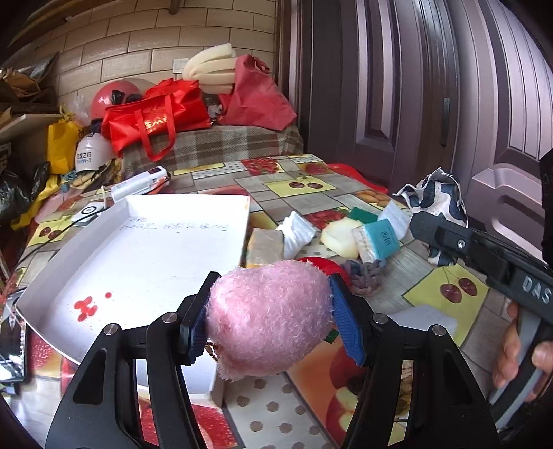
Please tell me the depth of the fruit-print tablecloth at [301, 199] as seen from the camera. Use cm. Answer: Approximately 44.2 centimetres
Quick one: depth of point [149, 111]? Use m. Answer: Approximately 0.572 metres
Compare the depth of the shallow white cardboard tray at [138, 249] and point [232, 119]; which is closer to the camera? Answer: The shallow white cardboard tray at [138, 249]
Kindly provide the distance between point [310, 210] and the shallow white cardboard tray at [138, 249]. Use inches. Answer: Approximately 11.8 inches
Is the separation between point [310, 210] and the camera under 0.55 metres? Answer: Yes
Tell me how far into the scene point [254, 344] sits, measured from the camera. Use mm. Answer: Approximately 79 millimetres
